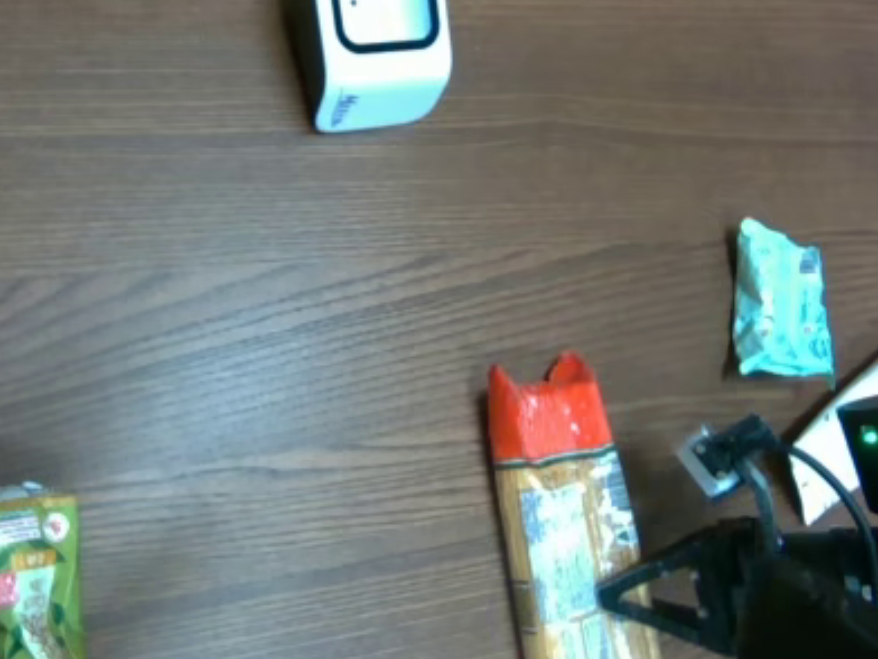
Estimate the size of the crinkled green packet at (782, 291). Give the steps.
Physical size ≈ 11.6 cm
Edge pixels: (782, 234), (782, 375)
Size in pixels = 375 - 234 = 141 px
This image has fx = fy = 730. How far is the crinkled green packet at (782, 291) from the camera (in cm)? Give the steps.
Distance = focal length · physical size / size in pixels = 730 · 11.6 / 141 = 60.1 cm
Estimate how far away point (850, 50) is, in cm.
68.9
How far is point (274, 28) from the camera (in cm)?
50.7
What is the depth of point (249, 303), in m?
0.462
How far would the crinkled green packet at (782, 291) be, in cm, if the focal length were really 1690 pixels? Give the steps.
Distance = focal length · physical size / size in pixels = 1690 · 11.6 / 141 = 139.0 cm
